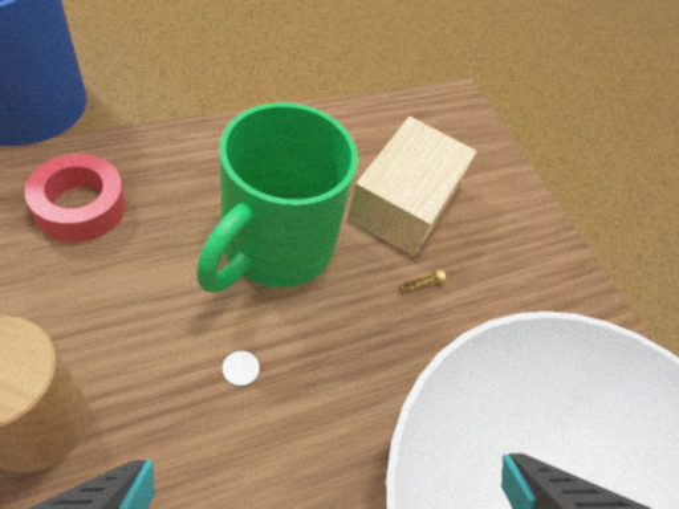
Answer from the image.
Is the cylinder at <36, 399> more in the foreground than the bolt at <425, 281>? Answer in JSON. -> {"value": true}
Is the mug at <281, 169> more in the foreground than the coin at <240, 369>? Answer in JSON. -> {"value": false}
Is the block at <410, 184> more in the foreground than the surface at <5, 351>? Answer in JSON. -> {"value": false}
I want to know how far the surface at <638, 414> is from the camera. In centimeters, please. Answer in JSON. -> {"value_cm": 30.0}
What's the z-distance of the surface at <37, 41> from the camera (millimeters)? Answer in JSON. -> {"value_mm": 321}
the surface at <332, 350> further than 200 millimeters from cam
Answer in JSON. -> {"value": true}
